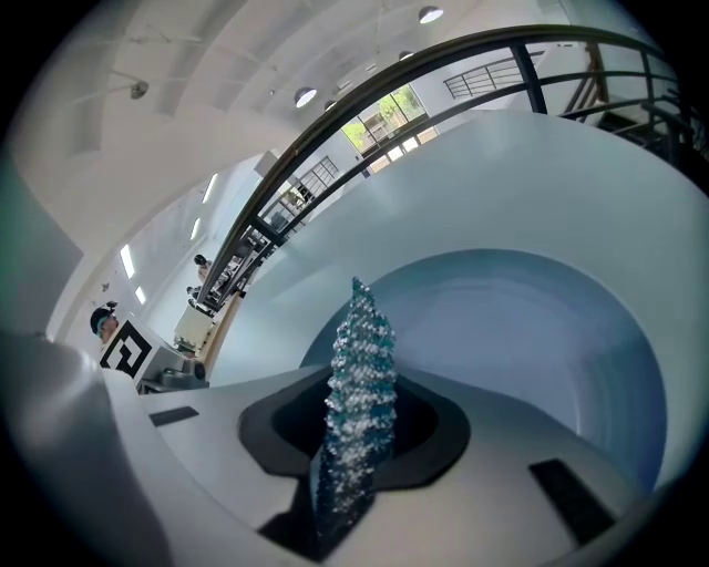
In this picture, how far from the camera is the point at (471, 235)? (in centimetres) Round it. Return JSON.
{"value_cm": 15}
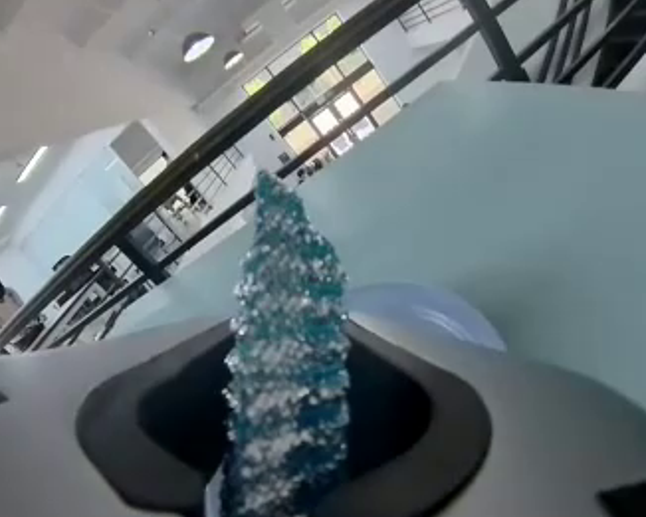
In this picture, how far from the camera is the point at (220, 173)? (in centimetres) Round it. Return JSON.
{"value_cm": 546}
